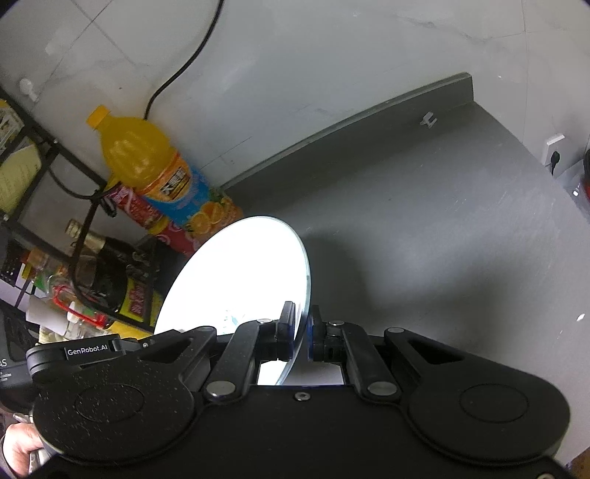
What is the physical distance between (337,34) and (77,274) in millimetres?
460

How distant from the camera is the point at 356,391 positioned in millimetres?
57

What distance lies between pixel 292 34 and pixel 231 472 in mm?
373

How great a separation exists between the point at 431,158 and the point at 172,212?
14.05 inches

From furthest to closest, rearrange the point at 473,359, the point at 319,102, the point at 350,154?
the point at 350,154 > the point at 319,102 > the point at 473,359

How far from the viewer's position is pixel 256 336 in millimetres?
87

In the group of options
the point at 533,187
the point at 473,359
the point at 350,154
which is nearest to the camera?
the point at 473,359

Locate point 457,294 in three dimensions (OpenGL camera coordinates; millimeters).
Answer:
(154, -51, -240)

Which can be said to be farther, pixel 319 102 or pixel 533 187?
pixel 319 102

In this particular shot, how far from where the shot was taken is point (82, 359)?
13.7 cm

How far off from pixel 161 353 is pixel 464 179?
1.149 ft

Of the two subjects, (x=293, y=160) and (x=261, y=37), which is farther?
(x=293, y=160)

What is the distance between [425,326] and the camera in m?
0.242

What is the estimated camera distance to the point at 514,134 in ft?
1.392

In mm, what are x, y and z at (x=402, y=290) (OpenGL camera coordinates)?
(104, -48, -272)

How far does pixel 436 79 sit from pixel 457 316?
0.340 metres

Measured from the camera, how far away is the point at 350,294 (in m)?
0.297

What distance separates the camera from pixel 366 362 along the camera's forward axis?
69 millimetres

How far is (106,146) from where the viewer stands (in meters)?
0.252

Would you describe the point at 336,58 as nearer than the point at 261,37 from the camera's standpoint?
No

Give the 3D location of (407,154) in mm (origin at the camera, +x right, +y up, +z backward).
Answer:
(147, 126, -354)

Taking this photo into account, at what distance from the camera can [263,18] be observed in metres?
0.240

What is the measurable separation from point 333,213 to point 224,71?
238mm
